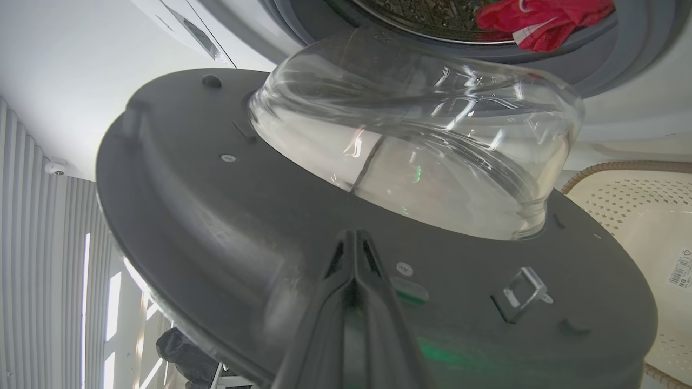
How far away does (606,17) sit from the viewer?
23.0 centimetres

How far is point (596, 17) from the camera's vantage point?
234 millimetres

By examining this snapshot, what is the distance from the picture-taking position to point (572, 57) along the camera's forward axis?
0.847ft

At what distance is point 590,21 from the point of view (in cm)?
23.9

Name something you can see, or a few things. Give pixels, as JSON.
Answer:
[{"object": "latch hook", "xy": [521, 292]}, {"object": "glass bowl", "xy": [421, 157]}]
